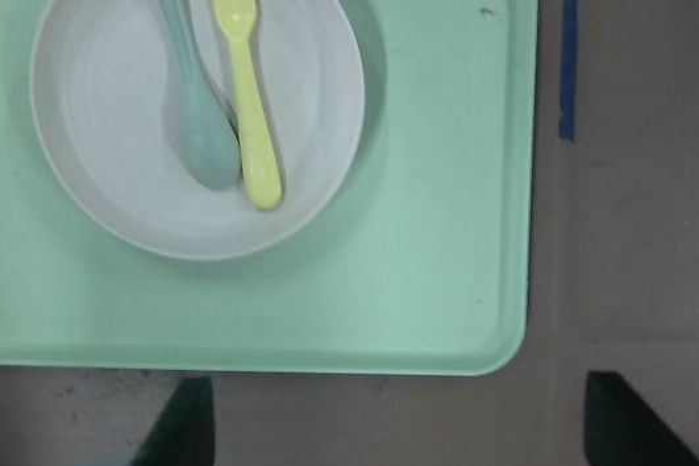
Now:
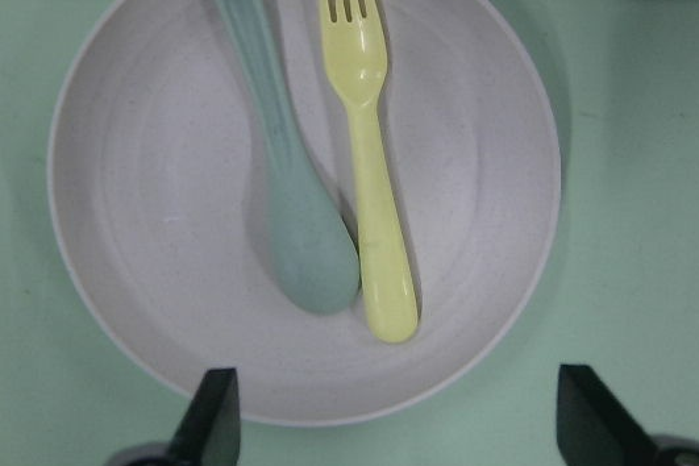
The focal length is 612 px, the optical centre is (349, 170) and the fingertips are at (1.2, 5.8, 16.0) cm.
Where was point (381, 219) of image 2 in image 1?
[253, 118]
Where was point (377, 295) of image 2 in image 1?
[252, 173]
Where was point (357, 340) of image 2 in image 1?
[241, 208]
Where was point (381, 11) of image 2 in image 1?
out of view
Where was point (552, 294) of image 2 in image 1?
[378, 178]
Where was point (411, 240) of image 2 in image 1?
[277, 136]
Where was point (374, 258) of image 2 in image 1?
[249, 146]
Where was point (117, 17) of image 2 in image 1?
out of view
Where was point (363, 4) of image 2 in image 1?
out of view
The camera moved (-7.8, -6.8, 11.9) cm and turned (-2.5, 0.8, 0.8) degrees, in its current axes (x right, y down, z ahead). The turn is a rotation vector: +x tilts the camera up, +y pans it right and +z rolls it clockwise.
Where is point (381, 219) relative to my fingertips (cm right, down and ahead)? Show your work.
Same point in image 1: (253, 118)
Lens distortion: small
With the camera's turn undone = (253, 118) rotated by (2.5, -0.8, -0.8) degrees = (243, 92)
Shift in x = 243 − 381 = -138 px
Pixels from centre = 243 − 349 = -106 px
Depth = (focal length × move right − pixels from centre × move ahead) ÷ shift = (612 × (-7.8) − (-106) × 11.9) ÷ (-138) = (-4773.6 − (-1261.4)) ÷ (-138) = -3512.2 ÷ (-138) = 25.5 cm
Right of the camera = (x − centre x) × depth ÷ focal length = (381 − 349) × 25.5 ÷ 612 = 1.3 cm
Down from the camera = (y − centre y) × depth ÷ focal length = (219 − 170) × 25.5 ÷ 612 = 2.0 cm
From the fingertips = (right, down, depth) − fingertips = (1.3, 2.0, 25.5) − (1.2, 5.8, 16.0) = (0.1, -3.8, 9.5) cm
Between the fingers? no
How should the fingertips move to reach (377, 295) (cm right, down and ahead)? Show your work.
Same point in image 1: (252, 173)
Lens distortion: small
With the camera's turn undone = (252, 173) rotated by (2.5, -0.8, -0.8) degrees = (243, 148)
Shift in y = 148 − 295 = -147 px
Pixels from centre = 148 − 170 = -22 px
Depth = (focal length × move down − pixels from centre × move ahead) ÷ shift = (612 × (-6.8) − (-22) × 11.9) ÷ (-147) = (-4161.6 − (-261.8)) ÷ (-147) = -3899.8 ÷ (-147) = 26.5 cm
Right of the camera = (x − centre x) × depth ÷ focal length = (377 − 349) × 26.5 ÷ 612 = 1.2 cm
Down from the camera = (y − centre y) × depth ÷ focal length = (295 − 170) × 26.5 ÷ 612 = 5.4 cm
From the fingertips = (right, down, depth) − fingertips = (1.2, 5.4, 26.5) − (1.2, 5.8, 16.0) = (0.0, -0.4, 10.5) cm
Between the fingers? no
